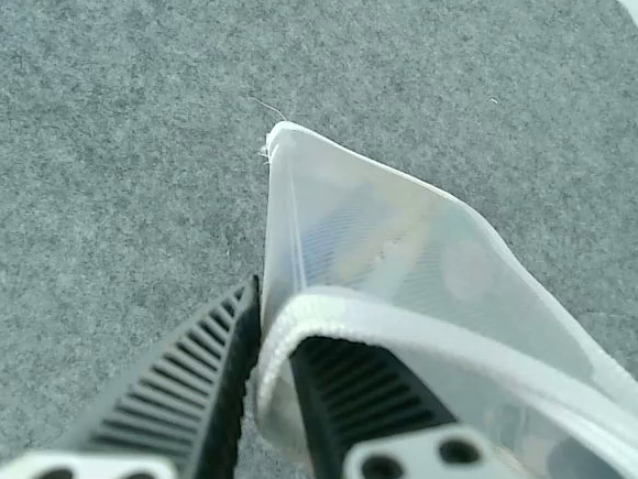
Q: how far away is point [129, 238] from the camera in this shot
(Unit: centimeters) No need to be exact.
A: 25 centimeters
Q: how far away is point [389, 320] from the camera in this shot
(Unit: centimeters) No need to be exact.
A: 10 centimeters
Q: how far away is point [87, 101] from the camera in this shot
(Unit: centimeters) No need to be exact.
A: 26 centimeters
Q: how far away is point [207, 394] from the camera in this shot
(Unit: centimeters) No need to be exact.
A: 9 centimeters
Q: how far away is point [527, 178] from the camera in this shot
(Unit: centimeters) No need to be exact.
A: 30 centimeters
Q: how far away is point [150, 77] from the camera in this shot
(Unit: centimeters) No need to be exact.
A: 27 centimeters
